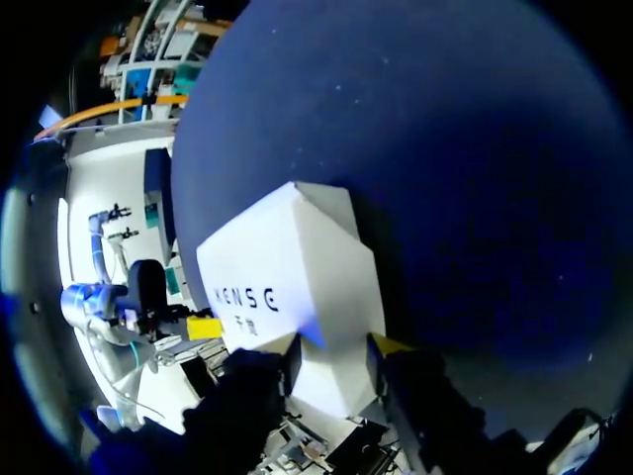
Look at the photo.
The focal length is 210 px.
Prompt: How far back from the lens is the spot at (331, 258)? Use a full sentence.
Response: The distance from the camera to the spot at (331, 258) comes out to 0.10 m.

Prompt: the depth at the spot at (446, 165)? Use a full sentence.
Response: Along the camera's viewing axis, the spot at (446, 165) is 0.08 m out.

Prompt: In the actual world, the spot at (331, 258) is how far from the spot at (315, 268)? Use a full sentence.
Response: Taking depth into account, the spot at (331, 258) and the spot at (315, 268) are 0.01 m apart.

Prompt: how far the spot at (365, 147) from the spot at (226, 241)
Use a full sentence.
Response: The direct distance between the spot at (365, 147) and the spot at (226, 241) works out to 0.12 m.

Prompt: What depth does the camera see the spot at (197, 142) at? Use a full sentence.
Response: Along the camera's viewing axis, the spot at (197, 142) is 0.30 m out.

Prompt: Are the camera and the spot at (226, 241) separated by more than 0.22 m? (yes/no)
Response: no

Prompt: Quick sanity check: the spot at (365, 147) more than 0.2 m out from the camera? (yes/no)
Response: no

